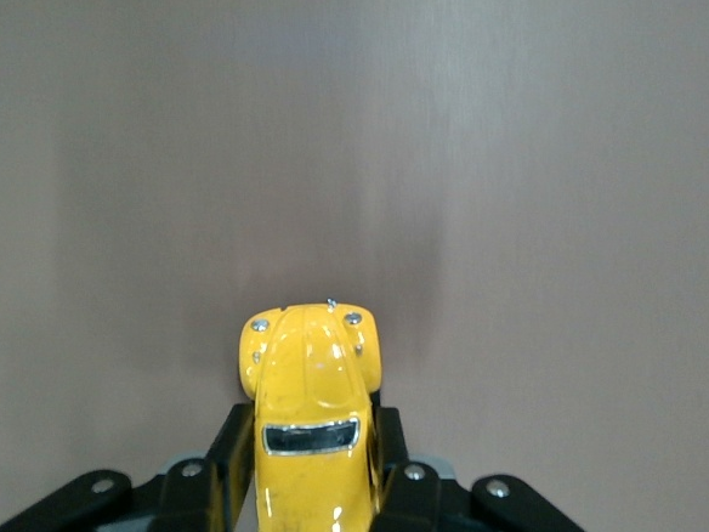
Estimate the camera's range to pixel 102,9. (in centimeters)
Roughly 17 cm from the viewpoint.
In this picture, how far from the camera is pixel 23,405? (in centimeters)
17 cm from the camera.
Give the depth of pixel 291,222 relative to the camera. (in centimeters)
It's about 17 cm away.
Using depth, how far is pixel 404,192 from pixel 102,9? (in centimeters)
Roughly 13 cm in a straight line.
